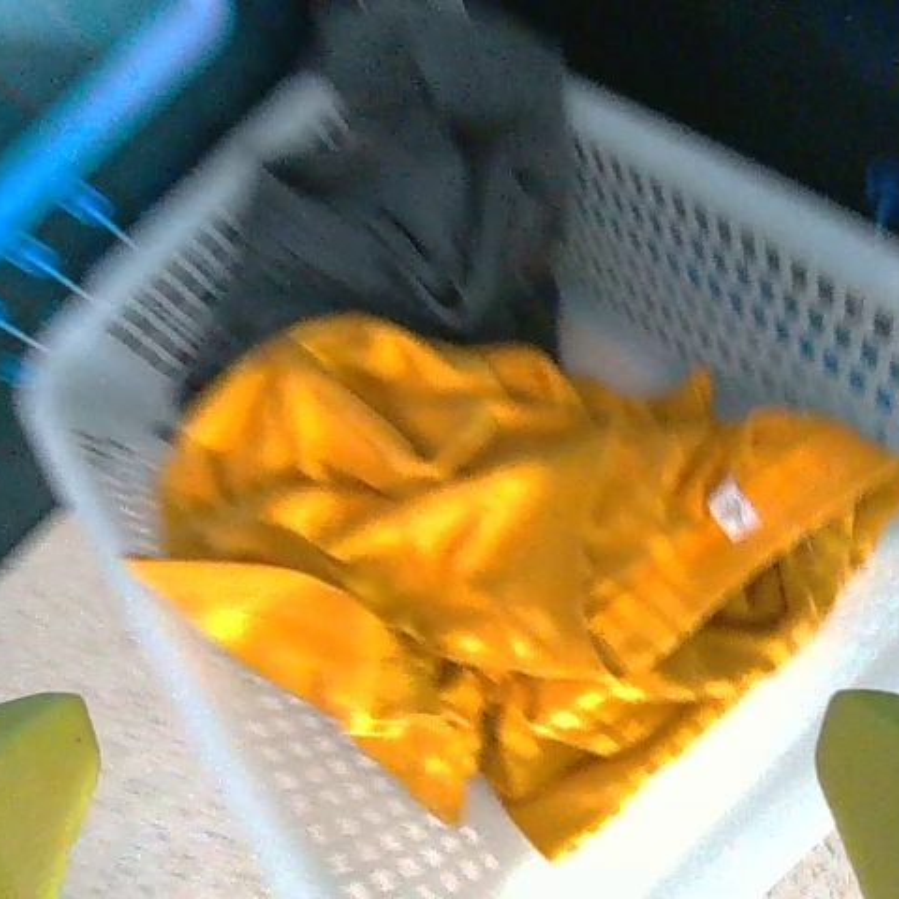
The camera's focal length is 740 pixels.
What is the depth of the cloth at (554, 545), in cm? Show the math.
Physical size ≈ 20.4 cm
Edges: (283, 334), (743, 692)
Apparent size = √((743 − 283)² + (692 − 334)²) = 583 px
Distance from the camera = focal length × physical size ÷ apparent size = 740 × 20.4 ÷ 583 = 25.9 cm
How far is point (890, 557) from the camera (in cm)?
24.5
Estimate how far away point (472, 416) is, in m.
0.251
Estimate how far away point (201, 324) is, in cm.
36.2
